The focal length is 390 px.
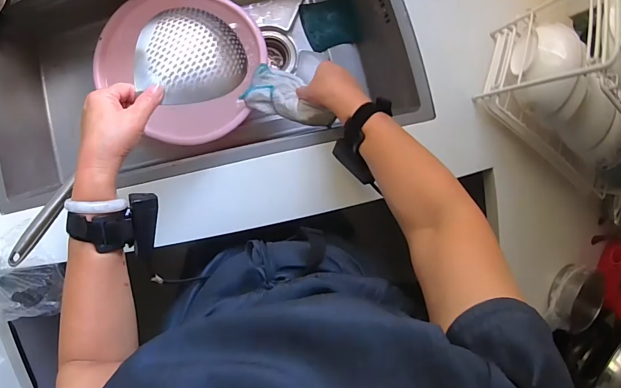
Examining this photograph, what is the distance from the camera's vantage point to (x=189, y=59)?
1.340 feet

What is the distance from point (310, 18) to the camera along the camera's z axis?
0.747 metres

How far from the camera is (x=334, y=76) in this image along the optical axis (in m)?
0.515

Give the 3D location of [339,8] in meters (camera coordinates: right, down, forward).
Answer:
(0.080, -0.378, 0.737)

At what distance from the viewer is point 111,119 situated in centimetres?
32.8

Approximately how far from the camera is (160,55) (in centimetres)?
39.4

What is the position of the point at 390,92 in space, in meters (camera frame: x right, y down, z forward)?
(0.146, -0.172, 0.647)

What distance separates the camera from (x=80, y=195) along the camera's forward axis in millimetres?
316

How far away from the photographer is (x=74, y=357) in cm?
30.1

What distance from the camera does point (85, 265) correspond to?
313 mm

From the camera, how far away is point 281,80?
640 millimetres

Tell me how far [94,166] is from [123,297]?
0.450 ft

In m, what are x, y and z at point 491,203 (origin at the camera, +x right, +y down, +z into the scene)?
(0.339, 0.020, 0.655)
